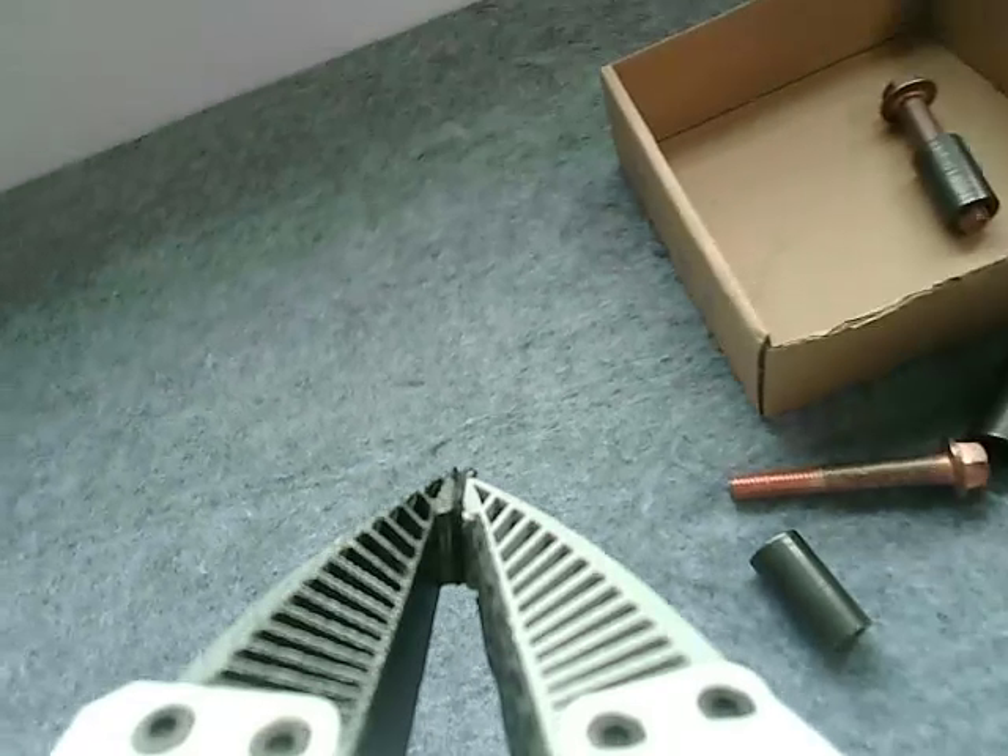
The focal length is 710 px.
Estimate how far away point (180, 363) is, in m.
0.370
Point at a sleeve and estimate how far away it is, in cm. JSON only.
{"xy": [807, 588], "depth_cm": 21.0}
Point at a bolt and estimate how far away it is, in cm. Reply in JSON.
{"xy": [859, 474], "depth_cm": 22.5}
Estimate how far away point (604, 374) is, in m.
0.284
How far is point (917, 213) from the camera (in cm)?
27.1
